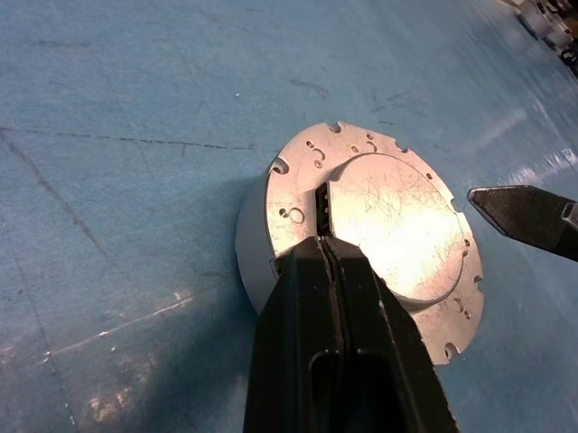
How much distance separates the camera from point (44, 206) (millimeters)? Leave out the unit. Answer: 107
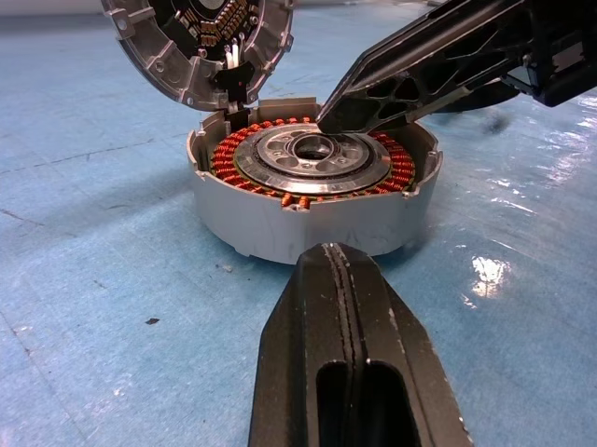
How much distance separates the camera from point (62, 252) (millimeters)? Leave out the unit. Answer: 131
